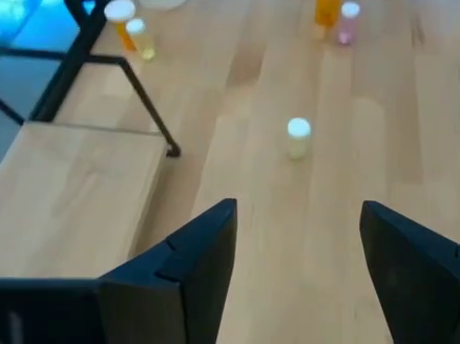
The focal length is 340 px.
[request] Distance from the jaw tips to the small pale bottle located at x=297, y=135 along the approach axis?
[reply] Still 28.5 centimeters.
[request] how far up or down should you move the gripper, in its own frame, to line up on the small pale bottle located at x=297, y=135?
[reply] You'd move 5.6 centimeters down.
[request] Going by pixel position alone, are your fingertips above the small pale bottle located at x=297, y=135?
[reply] No.
